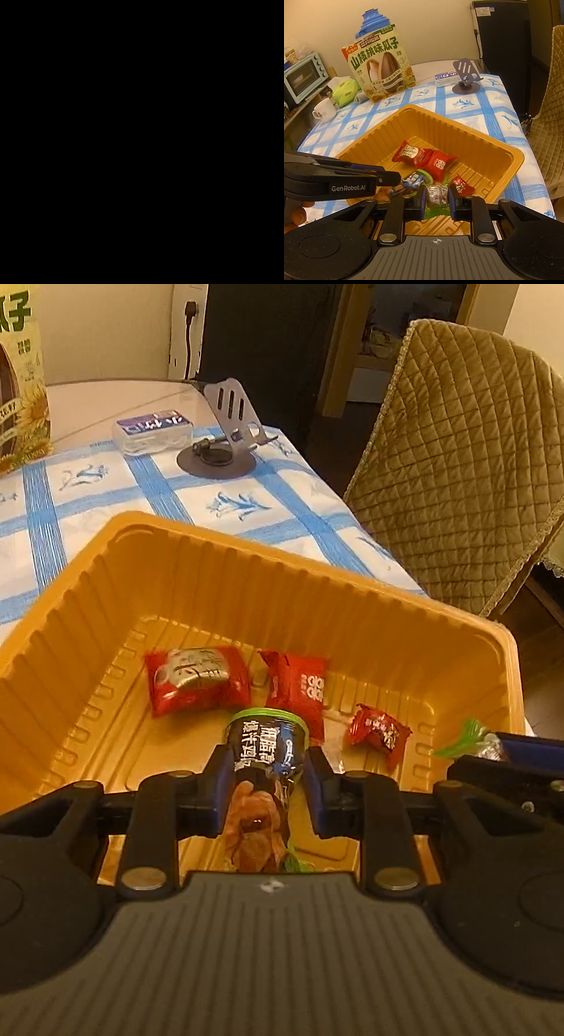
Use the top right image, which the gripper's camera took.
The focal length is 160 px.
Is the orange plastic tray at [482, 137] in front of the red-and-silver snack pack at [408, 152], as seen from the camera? yes
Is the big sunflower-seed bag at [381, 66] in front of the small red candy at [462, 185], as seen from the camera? no
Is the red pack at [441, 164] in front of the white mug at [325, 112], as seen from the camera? yes
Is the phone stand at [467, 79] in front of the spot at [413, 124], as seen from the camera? no
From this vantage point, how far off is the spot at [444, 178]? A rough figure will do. 28 centimeters
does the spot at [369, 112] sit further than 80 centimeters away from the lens no
